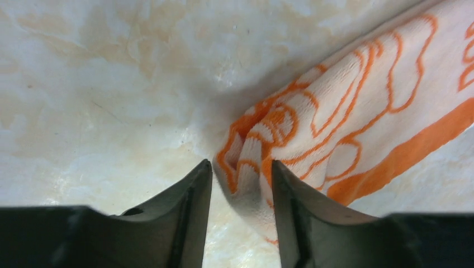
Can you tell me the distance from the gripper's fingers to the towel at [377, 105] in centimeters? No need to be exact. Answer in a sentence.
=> The Euclidean distance from the gripper fingertips to the towel at [377, 105] is 13 cm.
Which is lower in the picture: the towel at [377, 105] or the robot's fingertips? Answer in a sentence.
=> The robot's fingertips are lower in the picture.
